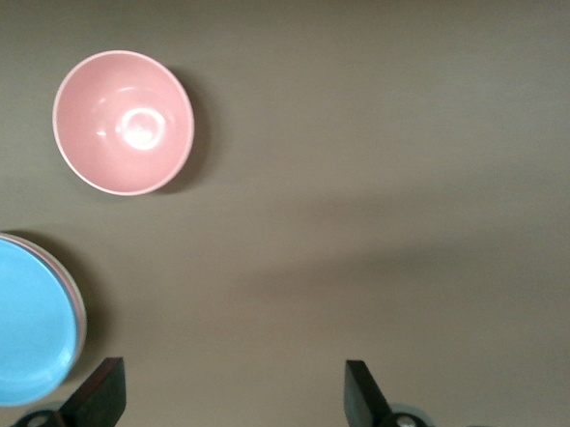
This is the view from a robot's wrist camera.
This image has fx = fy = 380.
Q1. Where's the pink bowl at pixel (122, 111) relative to you, gripper frame, all three ways? I need it in centimetres. Reply in plain English.
A1. To get to the pink bowl: 13.7 cm to the left, 16.1 cm up and 25.3 cm forward.

Q2. whats the distance gripper tips -> the blue plate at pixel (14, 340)
I need it in centimetres. Tell me briefly.
A2. approx 40.0 cm

